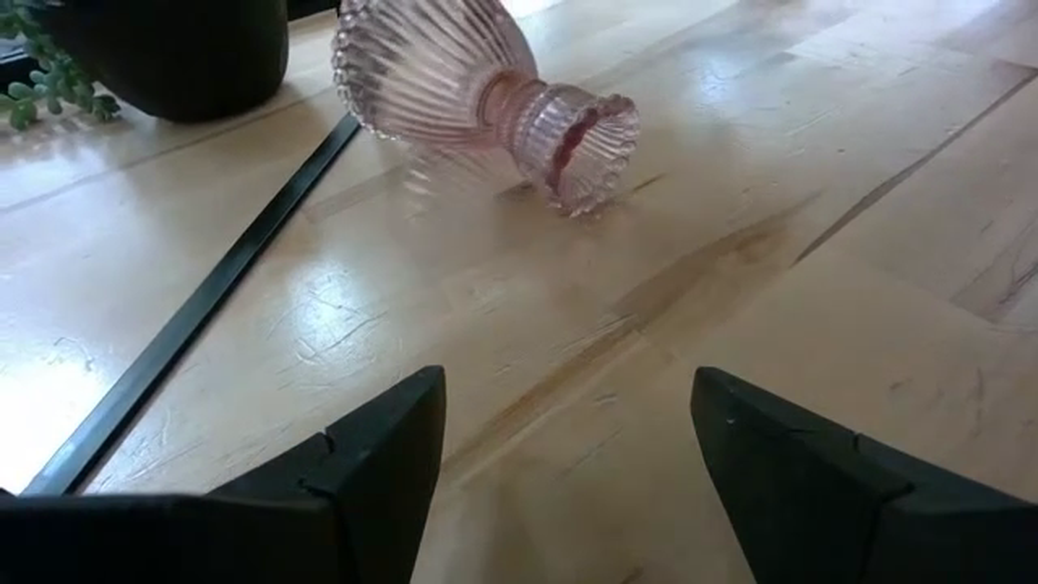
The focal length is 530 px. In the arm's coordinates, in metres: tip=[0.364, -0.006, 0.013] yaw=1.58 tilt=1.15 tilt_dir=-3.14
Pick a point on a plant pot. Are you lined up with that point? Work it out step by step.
Plant pot: pixel (185, 55)
Spot straight below the gripper: (569, 419)
Error right in the image ≈ -0.154 m
Error up in the image ≈ 0.166 m
Image right, in the arm's axes = (cos(yaw), sin(yaw)) = (cos(1.58), sin(1.58)) = (-0.009, 1.000)
Image up, in the arm's axes = (-sin(yaw), cos(yaw)) = (-1.000, -0.009)
Move = error right * image right + error up * image up = -0.154 * (-0.009, 1.000) + 0.166 * (-1.000, -0.009) = (-0.165, -0.155) m
Target = tip + move = (0.364, -0.006) + (-0.165, -0.155) = (0.199, -0.161) m
Length of the move = sqrt((-0.165)^2 + (-0.155)^2) = 0.226 m
Lined up (within 0.02 m)? 0.226 >= 0.02, so no
